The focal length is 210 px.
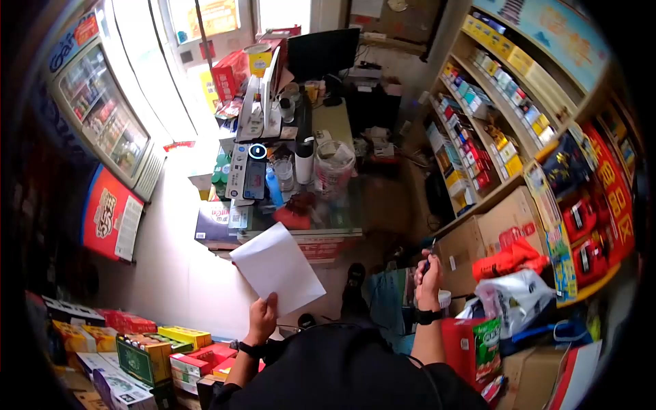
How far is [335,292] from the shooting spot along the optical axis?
1.481 meters

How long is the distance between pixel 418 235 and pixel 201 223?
140.9 cm

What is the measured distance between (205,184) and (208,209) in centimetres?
37.3

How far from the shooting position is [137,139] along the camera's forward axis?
1477 mm

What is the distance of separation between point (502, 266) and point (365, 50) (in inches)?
58.92

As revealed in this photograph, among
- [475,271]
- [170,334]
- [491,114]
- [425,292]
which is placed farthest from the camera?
[170,334]

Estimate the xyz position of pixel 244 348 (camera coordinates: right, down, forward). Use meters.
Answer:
(-0.201, 0.344, 0.387)

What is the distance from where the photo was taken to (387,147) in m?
1.754

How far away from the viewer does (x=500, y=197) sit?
64.8 cm

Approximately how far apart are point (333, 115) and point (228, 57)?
31.70 inches

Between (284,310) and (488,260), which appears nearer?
(284,310)

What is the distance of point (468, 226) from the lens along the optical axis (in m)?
0.798

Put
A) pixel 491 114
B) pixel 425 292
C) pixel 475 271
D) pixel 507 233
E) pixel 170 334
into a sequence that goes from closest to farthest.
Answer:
1. pixel 425 292
2. pixel 507 233
3. pixel 475 271
4. pixel 491 114
5. pixel 170 334

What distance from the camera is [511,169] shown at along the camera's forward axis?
605 millimetres

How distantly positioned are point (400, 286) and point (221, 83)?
165.0 cm

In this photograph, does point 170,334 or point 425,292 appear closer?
point 425,292

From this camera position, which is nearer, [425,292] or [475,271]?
[425,292]

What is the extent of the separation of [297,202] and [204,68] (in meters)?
1.500

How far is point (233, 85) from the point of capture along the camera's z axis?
1.089 m

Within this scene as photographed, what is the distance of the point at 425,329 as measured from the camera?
16.28 inches

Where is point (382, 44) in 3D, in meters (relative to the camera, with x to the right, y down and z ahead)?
(0.376, -1.115, 1.112)

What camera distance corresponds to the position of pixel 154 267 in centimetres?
154.1

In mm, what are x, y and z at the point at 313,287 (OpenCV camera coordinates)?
(-34, 199, 479)
